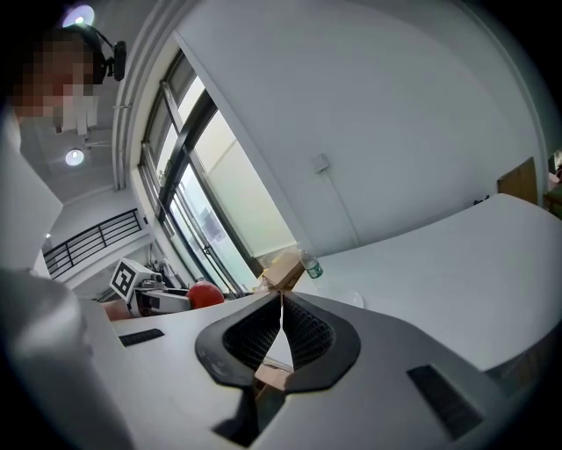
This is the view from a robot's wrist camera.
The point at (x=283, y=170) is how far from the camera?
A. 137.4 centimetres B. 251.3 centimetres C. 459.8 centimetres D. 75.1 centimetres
D
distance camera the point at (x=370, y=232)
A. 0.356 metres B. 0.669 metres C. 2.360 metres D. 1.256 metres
B
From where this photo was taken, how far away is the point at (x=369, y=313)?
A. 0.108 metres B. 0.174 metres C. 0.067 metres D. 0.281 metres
C
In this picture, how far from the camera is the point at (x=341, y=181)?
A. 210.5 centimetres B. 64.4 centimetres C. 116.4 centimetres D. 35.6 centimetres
B
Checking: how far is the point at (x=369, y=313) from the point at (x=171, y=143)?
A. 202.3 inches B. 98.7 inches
B
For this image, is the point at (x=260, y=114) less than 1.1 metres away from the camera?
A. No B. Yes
B
